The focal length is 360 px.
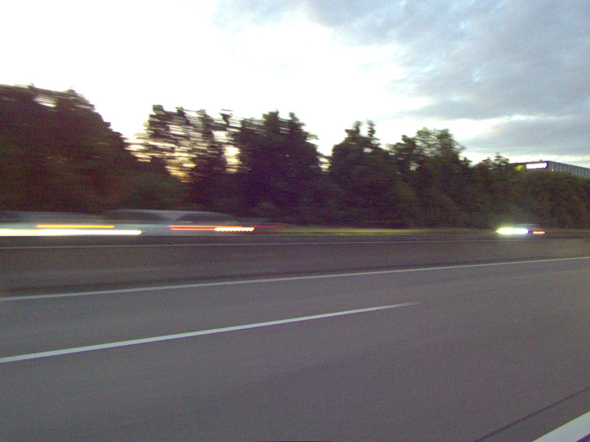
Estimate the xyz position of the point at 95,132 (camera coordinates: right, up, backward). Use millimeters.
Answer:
(-17210, 7380, -31580)

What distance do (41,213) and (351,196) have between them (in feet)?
105

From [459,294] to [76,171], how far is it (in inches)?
1300

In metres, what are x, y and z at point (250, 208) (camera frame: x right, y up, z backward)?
(-4.90, 1.33, -40.37)

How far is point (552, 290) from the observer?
8329mm

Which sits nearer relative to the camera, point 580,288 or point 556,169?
point 580,288

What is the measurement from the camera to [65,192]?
29422 millimetres

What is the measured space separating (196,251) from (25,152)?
26473 millimetres

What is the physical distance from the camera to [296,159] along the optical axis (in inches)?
1665

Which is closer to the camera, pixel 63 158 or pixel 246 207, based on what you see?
pixel 63 158

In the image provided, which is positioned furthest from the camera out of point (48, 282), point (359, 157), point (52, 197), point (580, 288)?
point (359, 157)

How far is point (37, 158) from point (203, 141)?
1423cm

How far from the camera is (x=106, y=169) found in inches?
1479

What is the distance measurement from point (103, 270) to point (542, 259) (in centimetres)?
1711

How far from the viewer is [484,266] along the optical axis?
13.1 metres

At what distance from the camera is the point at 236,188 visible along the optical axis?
3921cm

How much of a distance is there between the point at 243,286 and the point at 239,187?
3149 centimetres

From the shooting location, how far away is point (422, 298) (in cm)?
717

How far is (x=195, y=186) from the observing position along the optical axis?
127ft

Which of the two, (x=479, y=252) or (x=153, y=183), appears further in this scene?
(x=153, y=183)

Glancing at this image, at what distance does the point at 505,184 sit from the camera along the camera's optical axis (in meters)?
65.8

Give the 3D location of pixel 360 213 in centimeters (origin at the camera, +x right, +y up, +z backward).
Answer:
(815, 88, -4487)

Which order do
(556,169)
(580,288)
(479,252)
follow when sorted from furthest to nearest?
1. (556,169)
2. (479,252)
3. (580,288)
